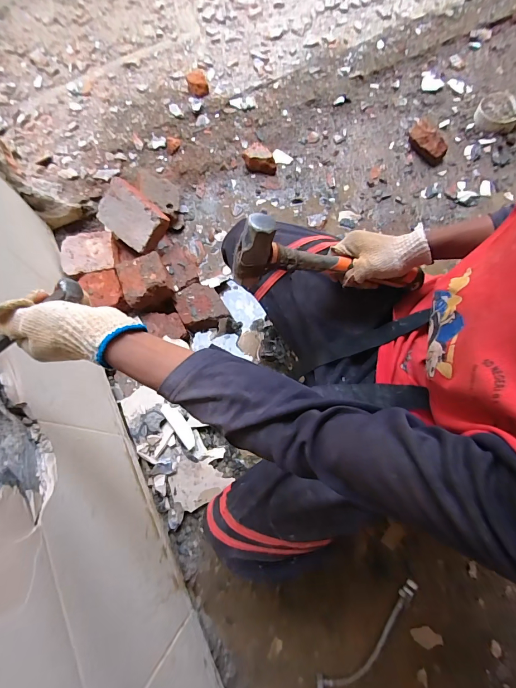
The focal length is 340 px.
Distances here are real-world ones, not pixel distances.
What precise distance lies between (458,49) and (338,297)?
1.11 metres

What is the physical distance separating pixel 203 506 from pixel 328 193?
0.84m

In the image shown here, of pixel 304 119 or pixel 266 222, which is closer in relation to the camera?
pixel 266 222

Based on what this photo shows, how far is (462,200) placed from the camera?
34.94 inches

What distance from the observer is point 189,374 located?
326 millimetres

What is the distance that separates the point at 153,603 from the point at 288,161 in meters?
1.04

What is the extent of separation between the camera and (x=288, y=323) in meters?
0.59

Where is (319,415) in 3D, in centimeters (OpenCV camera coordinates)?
(5.6, 6.4, 30.8)

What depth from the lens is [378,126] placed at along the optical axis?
39.30 inches

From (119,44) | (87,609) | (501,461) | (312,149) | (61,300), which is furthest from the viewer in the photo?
(119,44)

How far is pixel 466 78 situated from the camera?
102.0 centimetres

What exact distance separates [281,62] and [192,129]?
0.37 meters

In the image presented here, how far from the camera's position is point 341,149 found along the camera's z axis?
3.227 ft

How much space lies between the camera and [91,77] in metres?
1.09

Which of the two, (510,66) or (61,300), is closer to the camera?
(61,300)

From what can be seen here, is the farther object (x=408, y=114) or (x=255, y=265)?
(x=408, y=114)

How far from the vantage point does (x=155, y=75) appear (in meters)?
1.08

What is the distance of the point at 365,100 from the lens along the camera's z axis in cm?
102.3

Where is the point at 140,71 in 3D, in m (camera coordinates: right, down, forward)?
(-0.375, -0.872, 1.095)

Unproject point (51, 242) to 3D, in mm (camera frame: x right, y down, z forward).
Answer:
(-507, -250, 844)

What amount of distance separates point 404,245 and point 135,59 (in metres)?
1.18

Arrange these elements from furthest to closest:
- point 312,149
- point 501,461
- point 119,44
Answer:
1. point 119,44
2. point 312,149
3. point 501,461

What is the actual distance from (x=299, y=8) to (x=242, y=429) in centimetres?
147.6
